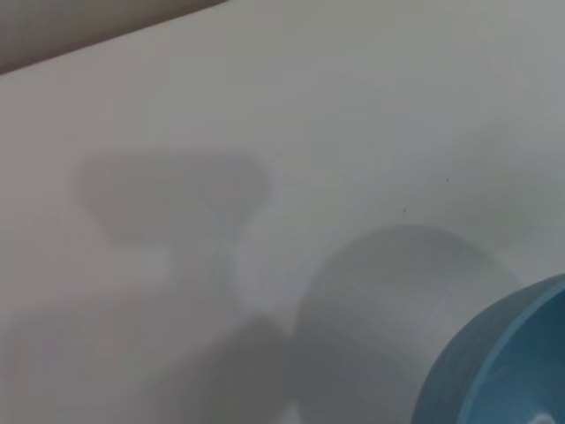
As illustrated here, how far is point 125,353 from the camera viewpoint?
270 millimetres

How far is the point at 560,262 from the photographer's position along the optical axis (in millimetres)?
323

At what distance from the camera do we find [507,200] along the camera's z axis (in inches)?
13.14

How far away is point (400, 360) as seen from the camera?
11.35 inches

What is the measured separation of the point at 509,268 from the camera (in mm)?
317

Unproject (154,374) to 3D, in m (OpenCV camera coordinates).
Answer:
(-0.061, 0.079, 0.268)

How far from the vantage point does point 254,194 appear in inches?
12.25

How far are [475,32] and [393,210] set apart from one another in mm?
155

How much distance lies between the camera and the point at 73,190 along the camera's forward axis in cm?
29.7

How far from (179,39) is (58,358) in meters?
0.202

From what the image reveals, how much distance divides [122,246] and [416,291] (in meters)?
0.164

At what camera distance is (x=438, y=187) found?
13.00 inches

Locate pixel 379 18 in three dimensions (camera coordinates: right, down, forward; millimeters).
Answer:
(70, -134, 372)

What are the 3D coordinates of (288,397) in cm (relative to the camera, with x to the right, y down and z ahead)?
(0.6, 9.3, 27.3)

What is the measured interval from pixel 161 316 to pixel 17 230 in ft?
0.292

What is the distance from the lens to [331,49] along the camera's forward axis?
1.170 ft

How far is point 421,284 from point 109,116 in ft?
0.671

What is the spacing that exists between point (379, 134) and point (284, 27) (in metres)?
0.096
